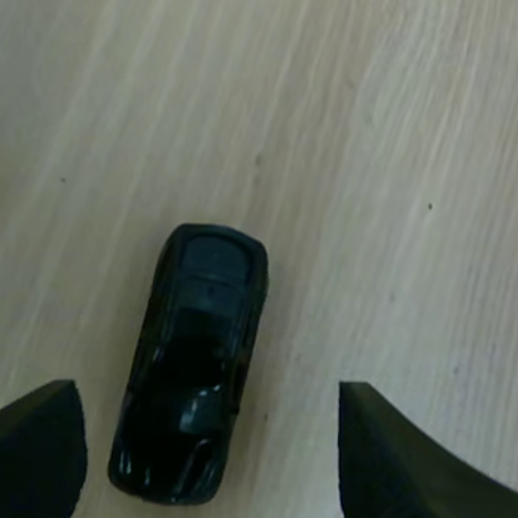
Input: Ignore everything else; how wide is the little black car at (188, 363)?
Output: Probably around 2.6cm.
